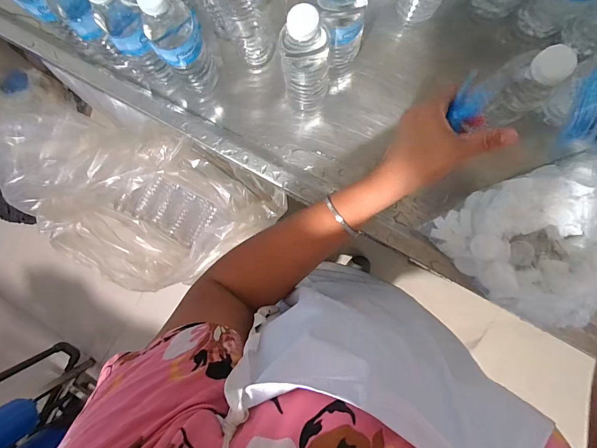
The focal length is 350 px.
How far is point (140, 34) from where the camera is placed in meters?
0.412

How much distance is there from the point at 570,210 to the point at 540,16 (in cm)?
24.7

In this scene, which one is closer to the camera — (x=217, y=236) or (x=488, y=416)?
(x=488, y=416)

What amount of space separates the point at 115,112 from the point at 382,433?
3.064 ft

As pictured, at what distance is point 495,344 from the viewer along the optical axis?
49.71 inches

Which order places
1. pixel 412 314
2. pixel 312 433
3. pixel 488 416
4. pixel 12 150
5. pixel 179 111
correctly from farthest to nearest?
pixel 12 150, pixel 179 111, pixel 412 314, pixel 488 416, pixel 312 433

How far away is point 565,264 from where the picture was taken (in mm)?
450

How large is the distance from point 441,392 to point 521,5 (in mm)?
485

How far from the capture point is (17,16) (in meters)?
0.530

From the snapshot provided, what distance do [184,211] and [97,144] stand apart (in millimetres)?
281

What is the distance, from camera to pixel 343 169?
498 mm

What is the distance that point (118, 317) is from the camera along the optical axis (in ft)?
5.588

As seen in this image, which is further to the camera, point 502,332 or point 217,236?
point 502,332

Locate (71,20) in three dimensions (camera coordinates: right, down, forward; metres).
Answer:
(-0.274, -0.245, 0.401)

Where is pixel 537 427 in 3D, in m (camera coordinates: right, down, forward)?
(0.161, 0.138, 0.249)

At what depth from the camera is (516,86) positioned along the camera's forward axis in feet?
1.192

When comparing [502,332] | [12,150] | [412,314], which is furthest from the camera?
[502,332]

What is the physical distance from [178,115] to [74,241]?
587mm

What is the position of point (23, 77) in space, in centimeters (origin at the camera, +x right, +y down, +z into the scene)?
(-91.2, -48.4, 109.3)

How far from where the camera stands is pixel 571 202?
1.421ft

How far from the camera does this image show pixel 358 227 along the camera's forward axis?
1.183 feet

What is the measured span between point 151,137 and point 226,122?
1.118 ft

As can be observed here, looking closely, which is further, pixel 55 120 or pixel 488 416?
pixel 55 120
